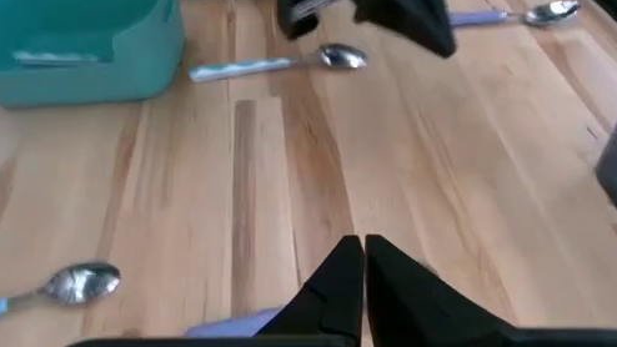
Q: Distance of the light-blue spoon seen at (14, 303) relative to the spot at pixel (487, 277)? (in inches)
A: about 12.5 inches
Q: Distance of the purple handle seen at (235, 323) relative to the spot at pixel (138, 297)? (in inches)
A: about 2.8 inches
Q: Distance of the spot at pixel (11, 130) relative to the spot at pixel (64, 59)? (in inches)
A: about 4.2 inches
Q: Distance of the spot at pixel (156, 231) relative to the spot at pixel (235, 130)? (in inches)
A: about 4.4 inches
